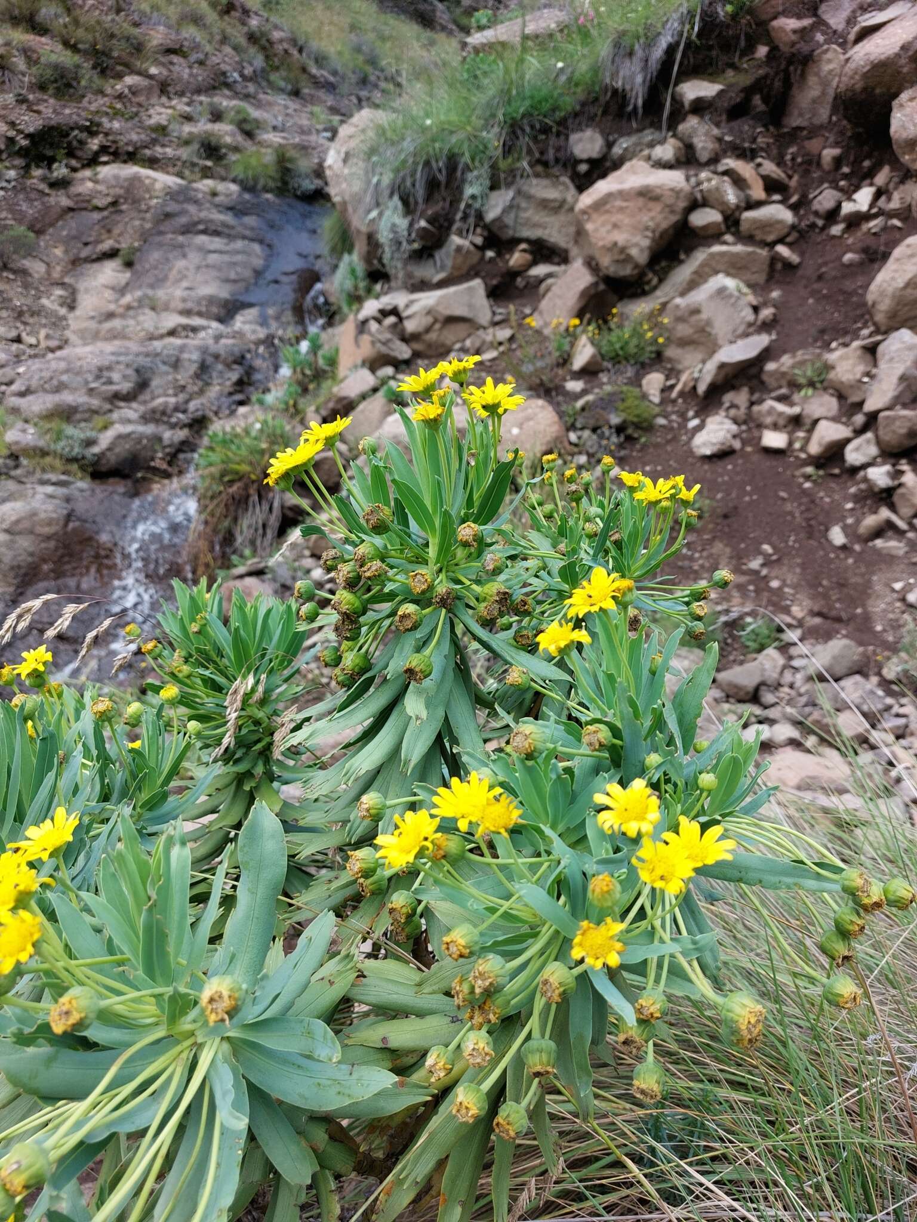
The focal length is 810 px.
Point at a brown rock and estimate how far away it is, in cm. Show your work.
Pixel: (632, 216)
Edge pixels: (594, 257), (675, 170)
Apparent span = √((675 − 594)² + (257 − 170)²) = 119 px
Real span ≈ 46.4 cm
Depth = focal length × real span ÷ apparent span = 810 × 46.4 ÷ 119 = 315.8 cm
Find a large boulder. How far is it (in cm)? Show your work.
Pixel: (354, 180)
Edge pixels: (352, 116), (366, 267)
Apparent span = √((366 − 352)² + (267 − 116)²) = 152 px
Real span ≈ 78.7 cm
Depth = focal length × real span ÷ apparent span = 810 × 78.7 ÷ 152 = 419.4 cm
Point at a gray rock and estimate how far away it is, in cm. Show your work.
Pixel: (707, 320)
Edge pixels: (667, 358), (744, 285)
Apparent span = √((744 − 667)² + (358 − 285)²) = 106 px
Real span ≈ 39.5 cm
Depth = focal length × real span ÷ apparent span = 810 × 39.5 ÷ 106 = 301.8 cm
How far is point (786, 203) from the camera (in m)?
3.072
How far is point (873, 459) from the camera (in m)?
2.510
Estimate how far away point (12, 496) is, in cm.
365.9
